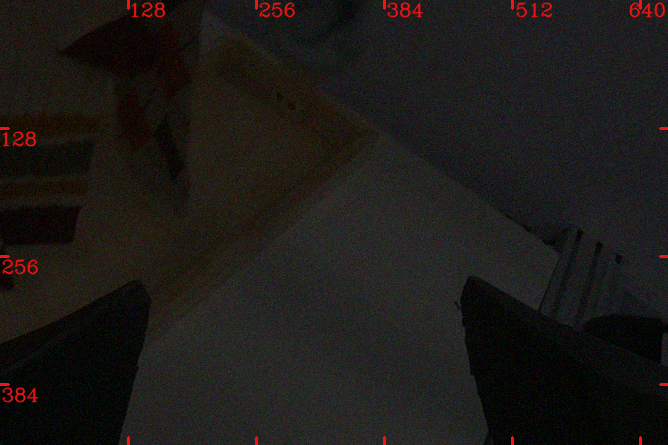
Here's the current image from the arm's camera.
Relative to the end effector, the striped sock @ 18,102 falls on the left.
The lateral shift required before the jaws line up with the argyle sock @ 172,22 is 7.2 centimetres to the left.
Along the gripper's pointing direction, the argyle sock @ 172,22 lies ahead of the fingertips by 18.8 centimetres.
